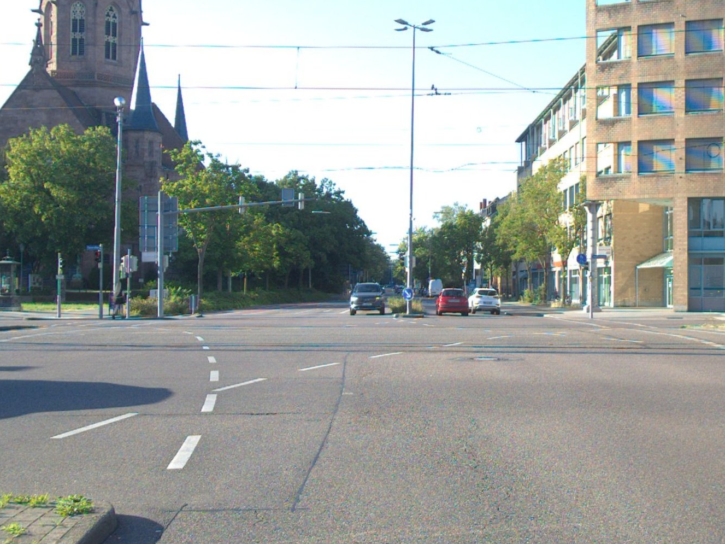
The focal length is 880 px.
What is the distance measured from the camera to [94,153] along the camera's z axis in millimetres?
80670

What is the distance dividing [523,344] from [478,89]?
19.1 feet

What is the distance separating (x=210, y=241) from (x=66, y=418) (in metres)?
61.8

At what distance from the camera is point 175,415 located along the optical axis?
982 centimetres

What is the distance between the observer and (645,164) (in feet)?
180

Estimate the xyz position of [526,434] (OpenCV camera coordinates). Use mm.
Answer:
(1559, 1464, 8288)

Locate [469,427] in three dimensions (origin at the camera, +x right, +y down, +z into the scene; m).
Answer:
(1.07, 1.48, 8.79)

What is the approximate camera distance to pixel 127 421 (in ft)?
31.2

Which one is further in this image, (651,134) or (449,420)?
(651,134)

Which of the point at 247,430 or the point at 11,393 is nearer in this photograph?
the point at 247,430

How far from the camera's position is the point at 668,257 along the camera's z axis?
60069 millimetres

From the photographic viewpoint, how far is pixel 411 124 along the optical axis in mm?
45778

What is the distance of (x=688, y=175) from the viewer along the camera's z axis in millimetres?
53753

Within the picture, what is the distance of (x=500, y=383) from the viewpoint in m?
12.2

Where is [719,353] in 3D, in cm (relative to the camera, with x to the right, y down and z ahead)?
(751, 163, 1813)

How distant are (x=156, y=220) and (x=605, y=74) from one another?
29.4 m

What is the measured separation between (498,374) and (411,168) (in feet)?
108

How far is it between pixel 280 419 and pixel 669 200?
170 feet

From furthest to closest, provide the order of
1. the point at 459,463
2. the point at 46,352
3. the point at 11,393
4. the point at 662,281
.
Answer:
the point at 662,281 → the point at 46,352 → the point at 11,393 → the point at 459,463

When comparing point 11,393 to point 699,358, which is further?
point 699,358

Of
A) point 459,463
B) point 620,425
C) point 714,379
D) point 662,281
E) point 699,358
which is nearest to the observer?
point 459,463

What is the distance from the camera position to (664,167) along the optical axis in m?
54.5

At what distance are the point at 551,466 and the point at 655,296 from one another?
6197 cm
